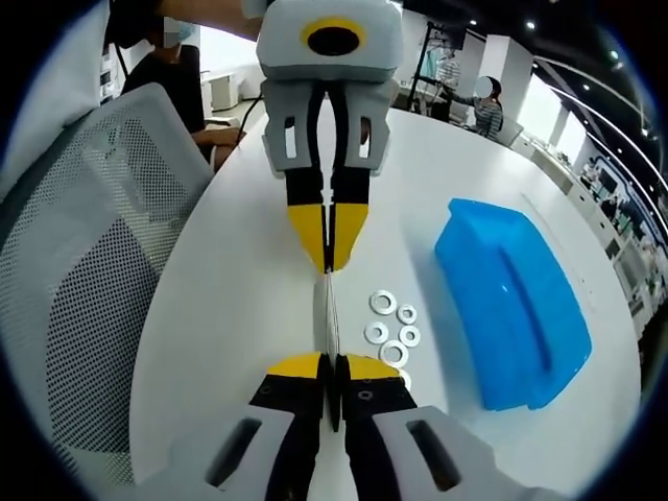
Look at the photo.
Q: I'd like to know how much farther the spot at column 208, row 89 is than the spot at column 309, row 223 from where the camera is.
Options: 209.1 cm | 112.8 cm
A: 209.1 cm
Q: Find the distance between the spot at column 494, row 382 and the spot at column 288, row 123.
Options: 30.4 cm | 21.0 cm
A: 21.0 cm
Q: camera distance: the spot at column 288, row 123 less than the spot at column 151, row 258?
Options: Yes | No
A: Yes
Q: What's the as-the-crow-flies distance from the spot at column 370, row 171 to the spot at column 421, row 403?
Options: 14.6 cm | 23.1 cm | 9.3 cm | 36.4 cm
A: 14.6 cm
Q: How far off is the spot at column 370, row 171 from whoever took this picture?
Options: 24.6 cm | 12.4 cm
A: 12.4 cm
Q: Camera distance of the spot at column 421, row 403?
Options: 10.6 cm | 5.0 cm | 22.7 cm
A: 10.6 cm
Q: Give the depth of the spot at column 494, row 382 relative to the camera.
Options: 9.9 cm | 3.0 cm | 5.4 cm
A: 9.9 cm
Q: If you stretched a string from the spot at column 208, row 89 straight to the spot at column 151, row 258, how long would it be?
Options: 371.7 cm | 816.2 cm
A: 371.7 cm
